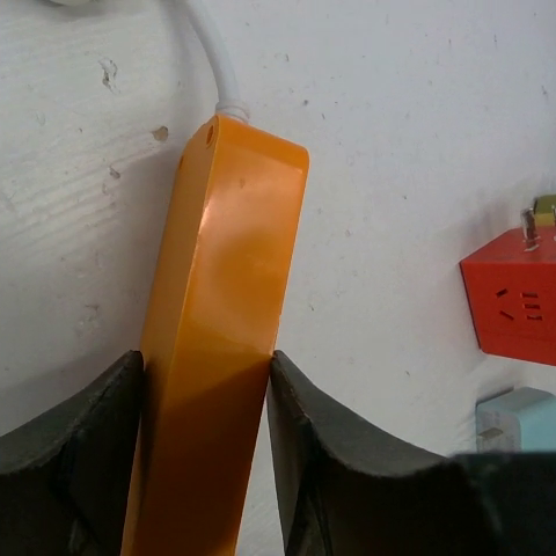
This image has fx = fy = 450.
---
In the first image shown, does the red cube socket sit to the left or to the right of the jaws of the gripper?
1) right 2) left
1) right
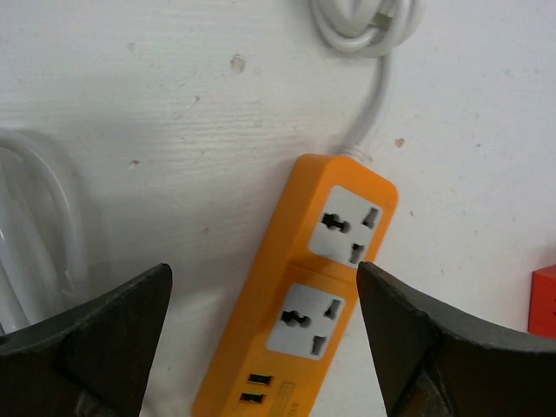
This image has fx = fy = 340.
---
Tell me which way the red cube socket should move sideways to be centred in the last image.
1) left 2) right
1) left
